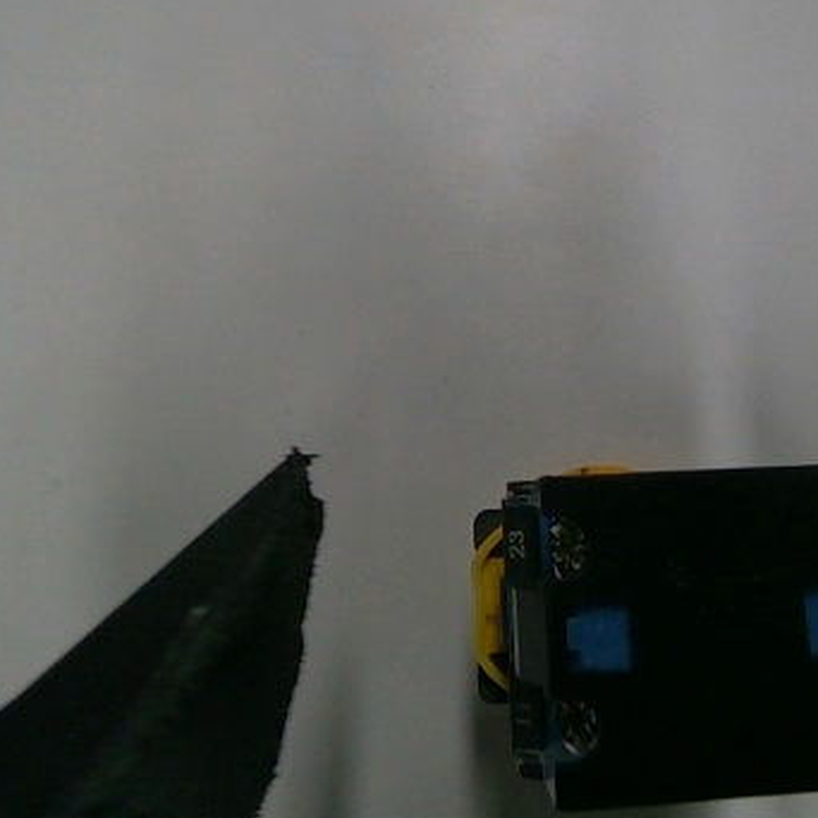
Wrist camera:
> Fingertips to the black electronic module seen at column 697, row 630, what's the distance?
About 1.9cm from the black electronic module seen at column 697, row 630.
